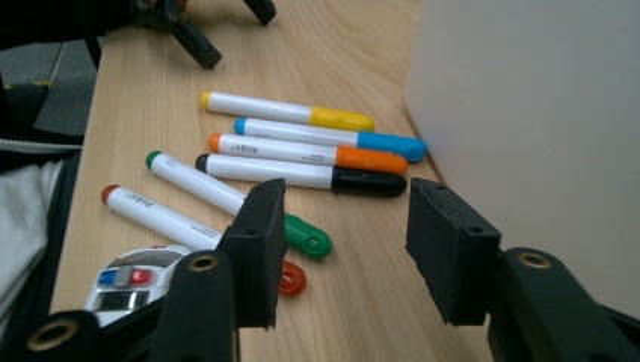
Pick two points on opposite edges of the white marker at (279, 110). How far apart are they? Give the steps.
True size ≈ 13.3 cm
Endpoints: (200, 100), (374, 124)
Size in pixels = √((374 - 200)² + (124 - 100)²) = 176 px
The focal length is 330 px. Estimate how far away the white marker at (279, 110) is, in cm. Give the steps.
Depth = focal length × true size / size in pixels = 330 × 13.3 / 176 = 24.9 cm
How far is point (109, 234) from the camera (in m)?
0.191
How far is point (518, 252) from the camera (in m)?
0.070
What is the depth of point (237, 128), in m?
0.232
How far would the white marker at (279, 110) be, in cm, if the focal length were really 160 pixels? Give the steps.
Depth = focal length × true size / size in pixels = 160 × 13.3 / 176 = 12.1 cm
